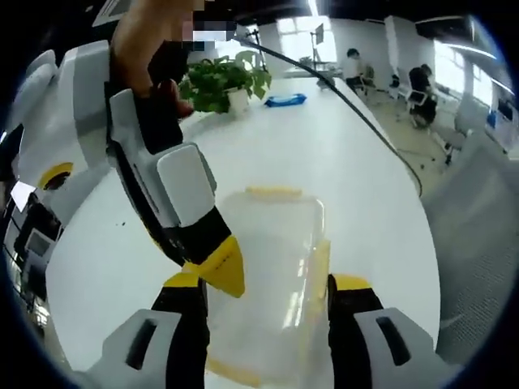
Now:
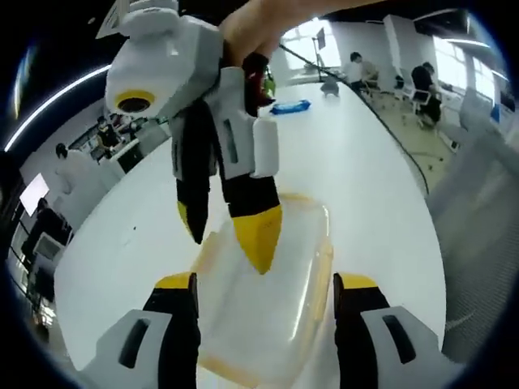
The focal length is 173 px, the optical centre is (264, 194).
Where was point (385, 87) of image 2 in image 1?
[380, 85]
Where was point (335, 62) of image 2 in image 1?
[331, 58]
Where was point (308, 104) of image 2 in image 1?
[304, 98]
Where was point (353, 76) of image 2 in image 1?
[349, 72]
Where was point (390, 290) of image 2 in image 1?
[383, 287]
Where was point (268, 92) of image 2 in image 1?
[263, 85]
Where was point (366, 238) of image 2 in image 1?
[359, 235]
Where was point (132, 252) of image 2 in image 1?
[122, 245]
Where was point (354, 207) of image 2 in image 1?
[348, 203]
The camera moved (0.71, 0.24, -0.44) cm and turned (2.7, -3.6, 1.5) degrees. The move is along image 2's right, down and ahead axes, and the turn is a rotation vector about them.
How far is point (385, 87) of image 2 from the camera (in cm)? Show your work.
Same point in image 1: (380, 85)
Lens distortion: too large to triangulate
Estimated depth ≈ 293.2 cm
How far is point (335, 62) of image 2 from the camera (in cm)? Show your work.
Same point in image 1: (331, 58)
Lens distortion: too large to triangulate
Estimated depth ≈ 291.2 cm
